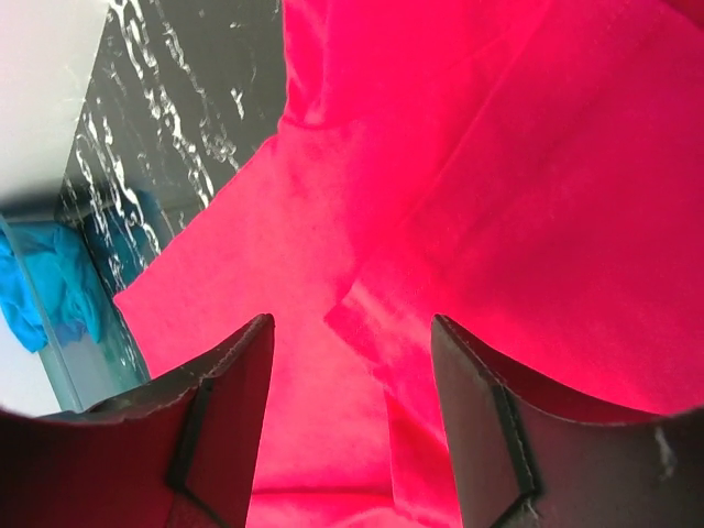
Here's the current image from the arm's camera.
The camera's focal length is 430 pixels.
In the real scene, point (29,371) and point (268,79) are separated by 702 millimeters, point to point.
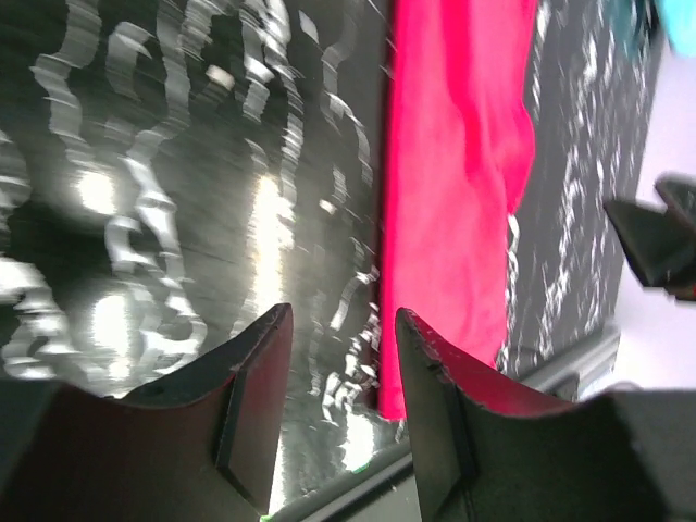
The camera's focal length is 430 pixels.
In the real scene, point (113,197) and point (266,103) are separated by 86 millimeters, point to point.
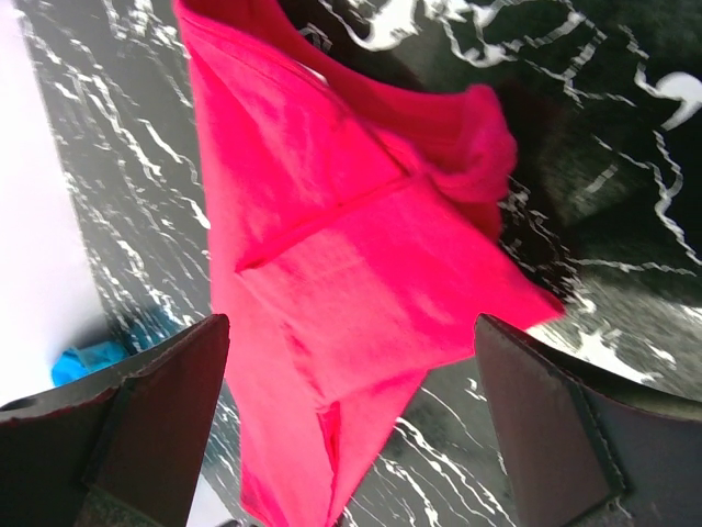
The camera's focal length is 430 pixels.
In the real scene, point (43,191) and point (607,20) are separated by 706 millimeters, point to point.
